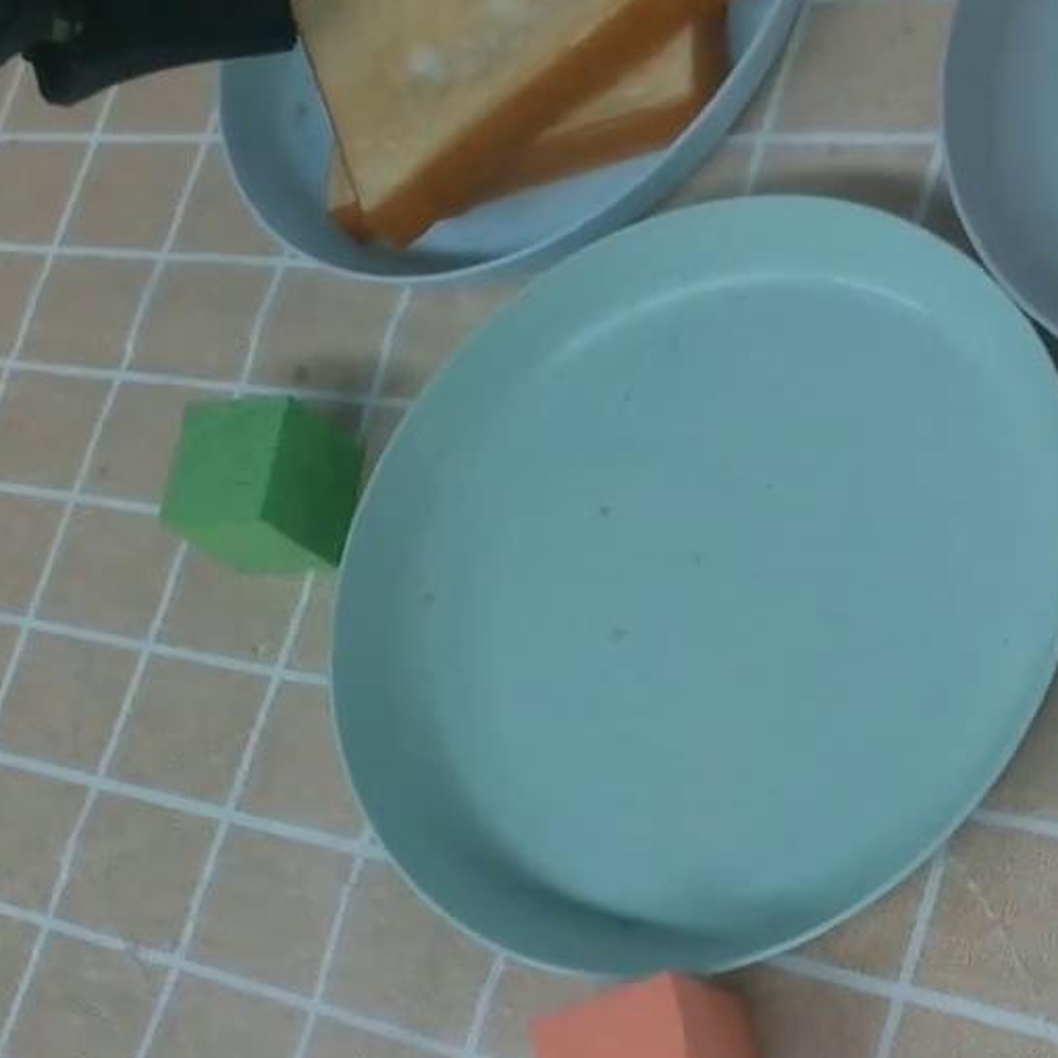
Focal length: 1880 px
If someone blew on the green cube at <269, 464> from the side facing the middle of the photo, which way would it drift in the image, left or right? left
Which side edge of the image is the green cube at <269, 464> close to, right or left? left
